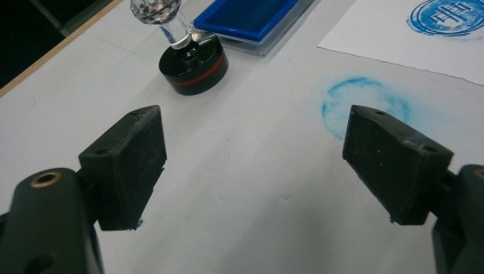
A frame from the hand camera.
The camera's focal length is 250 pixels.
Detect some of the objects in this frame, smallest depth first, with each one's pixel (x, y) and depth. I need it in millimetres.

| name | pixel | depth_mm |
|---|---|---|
| white paper sheet | [445, 37] | 151 |
| blue ink pad | [252, 26] | 198 |

